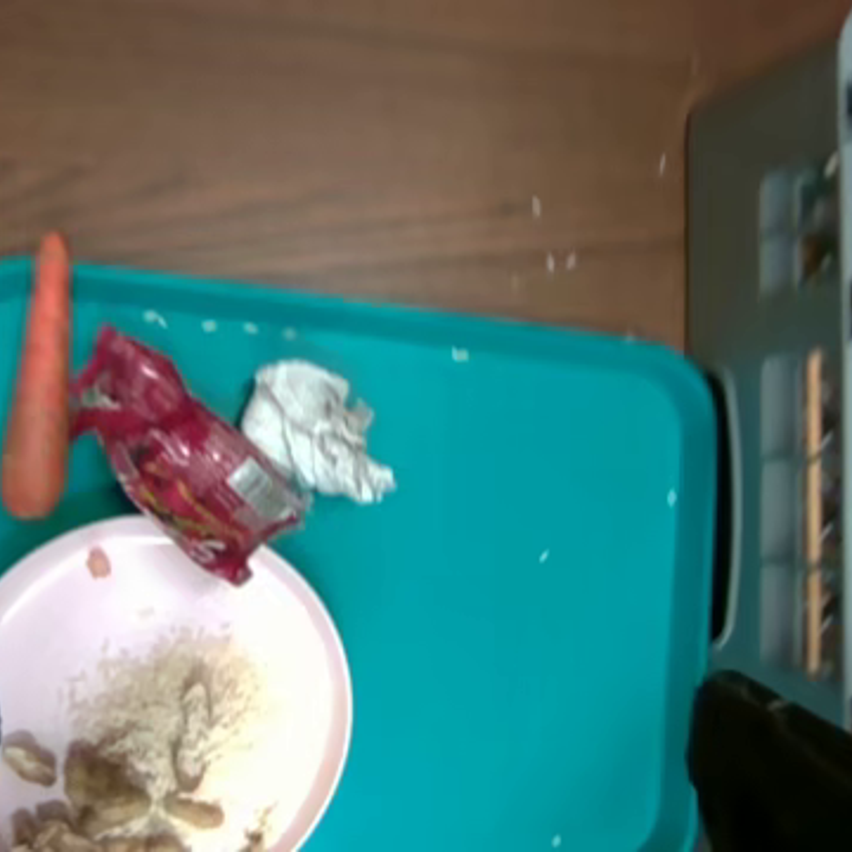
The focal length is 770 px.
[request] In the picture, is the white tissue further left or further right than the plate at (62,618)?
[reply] Right.
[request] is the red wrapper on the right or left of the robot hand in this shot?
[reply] Left.
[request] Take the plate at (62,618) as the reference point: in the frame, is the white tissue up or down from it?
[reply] Up.
